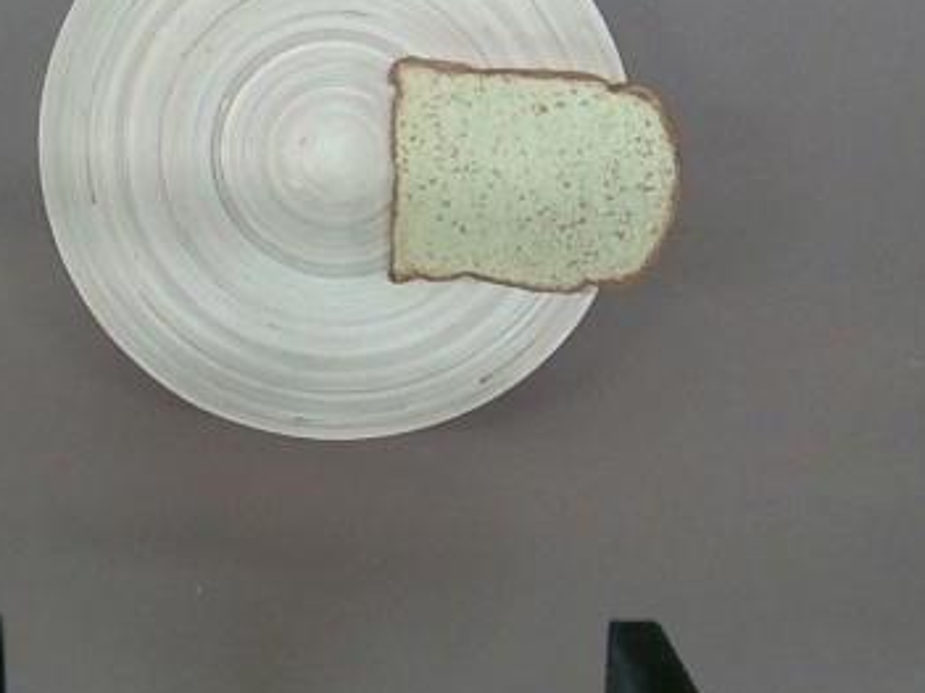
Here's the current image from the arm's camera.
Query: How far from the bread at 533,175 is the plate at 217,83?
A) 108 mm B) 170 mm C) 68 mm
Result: B) 170 mm
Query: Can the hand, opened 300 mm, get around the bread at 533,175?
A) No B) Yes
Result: B) Yes
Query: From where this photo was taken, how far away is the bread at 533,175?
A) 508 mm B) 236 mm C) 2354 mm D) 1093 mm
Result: A) 508 mm
